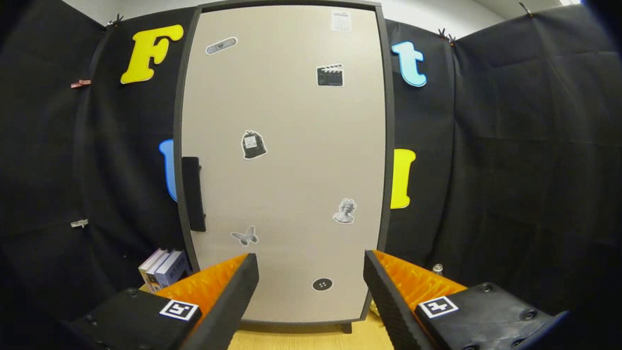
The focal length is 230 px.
Order point (442, 253) and point (491, 202) by distance to the camera: which is closest? -> point (491, 202)
Which is more close to camera, point (314, 83) or point (174, 237)? -> point (314, 83)
Tell me the distance between point (403, 3) and point (174, 237). Use millimeters. -> 1856
I want to know how far point (368, 184) is from point (483, 215). Use millimeters. -> 894
Estimate the distance between the camera and point (403, 3). Use millimeters. -> 888
Given point (483, 215) and point (368, 184), return the one closer to the camera. -> point (368, 184)
What's the distance between point (314, 83) and point (442, 253) (millimeters)? -> 1208
